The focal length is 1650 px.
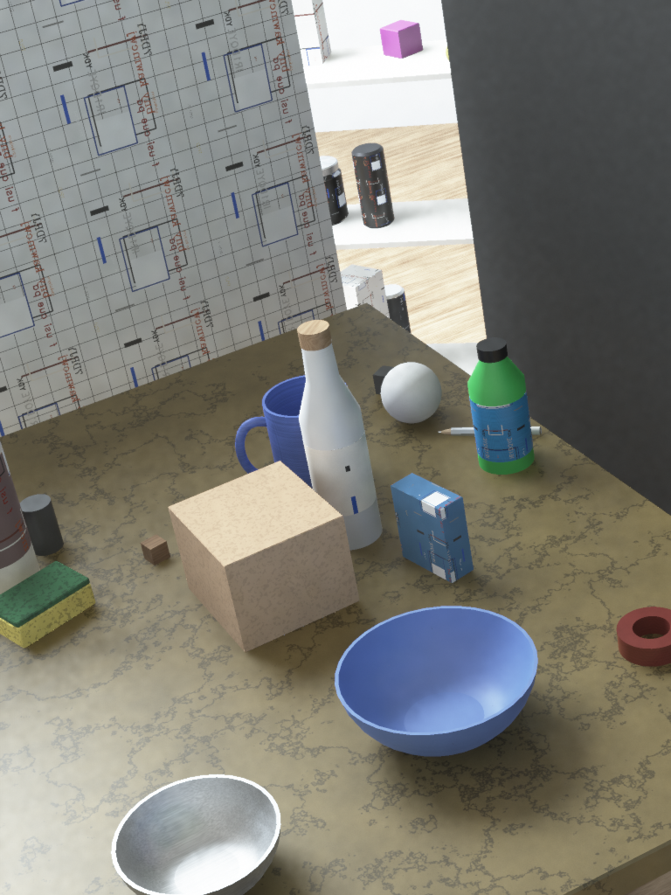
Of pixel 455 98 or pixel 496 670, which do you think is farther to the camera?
pixel 455 98

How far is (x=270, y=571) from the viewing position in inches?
58.50

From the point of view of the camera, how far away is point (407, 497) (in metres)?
1.544

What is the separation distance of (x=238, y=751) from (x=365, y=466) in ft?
1.087

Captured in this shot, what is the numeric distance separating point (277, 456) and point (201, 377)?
1.112ft

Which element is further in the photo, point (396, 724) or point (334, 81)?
point (334, 81)

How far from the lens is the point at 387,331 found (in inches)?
79.83

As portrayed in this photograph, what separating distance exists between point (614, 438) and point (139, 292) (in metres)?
0.615

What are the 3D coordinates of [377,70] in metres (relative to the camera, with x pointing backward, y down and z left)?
(-2.600, -0.592, -0.065)

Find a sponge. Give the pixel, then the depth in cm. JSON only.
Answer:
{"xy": [44, 603], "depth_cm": 157.7}

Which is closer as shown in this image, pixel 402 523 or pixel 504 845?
pixel 504 845

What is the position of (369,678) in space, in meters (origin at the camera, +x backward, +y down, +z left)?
(-1.401, 0.196, -0.028)

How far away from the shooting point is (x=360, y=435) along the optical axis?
1578mm

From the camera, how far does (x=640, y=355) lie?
1.870 metres

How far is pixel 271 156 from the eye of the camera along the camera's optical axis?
208.0cm

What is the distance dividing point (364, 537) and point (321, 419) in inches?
5.45

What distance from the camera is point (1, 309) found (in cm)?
200.1

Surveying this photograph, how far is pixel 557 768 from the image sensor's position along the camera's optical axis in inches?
51.50
